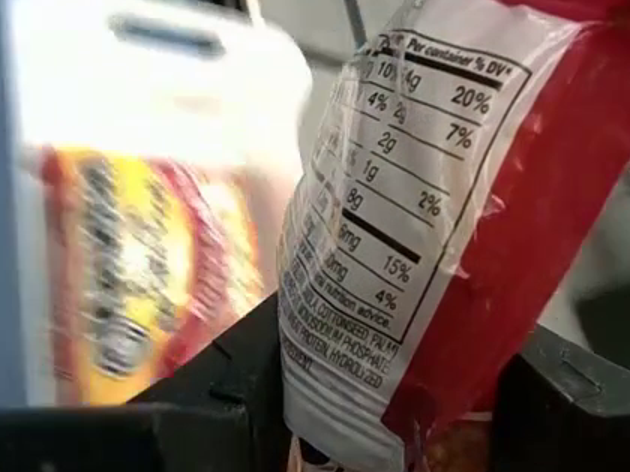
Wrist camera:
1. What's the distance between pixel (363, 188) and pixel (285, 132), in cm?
Just about 22.2 cm.
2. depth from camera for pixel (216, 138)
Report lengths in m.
Approximately 0.304 m.
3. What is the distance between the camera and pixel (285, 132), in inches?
Maybe 11.0 in.
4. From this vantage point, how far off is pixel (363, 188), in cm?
6.5 cm or so.
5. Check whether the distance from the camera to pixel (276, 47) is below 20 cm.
no
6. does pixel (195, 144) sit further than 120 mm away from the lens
yes
